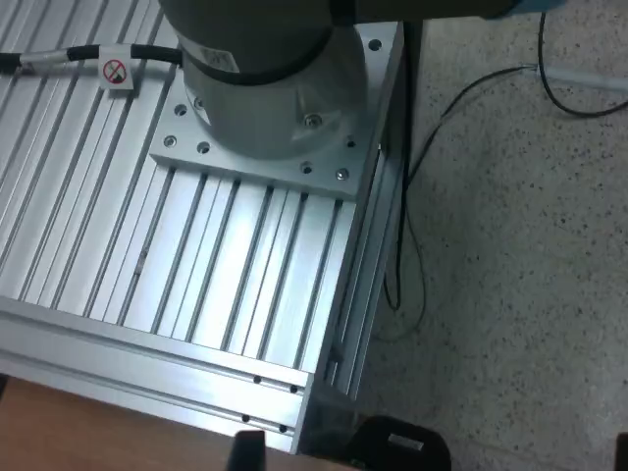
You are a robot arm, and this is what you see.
Do you have the grooved aluminium plate in sight? (yes/no)
=> Yes.
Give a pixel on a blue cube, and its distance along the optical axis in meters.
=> Not in the image.
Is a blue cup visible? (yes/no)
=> No.
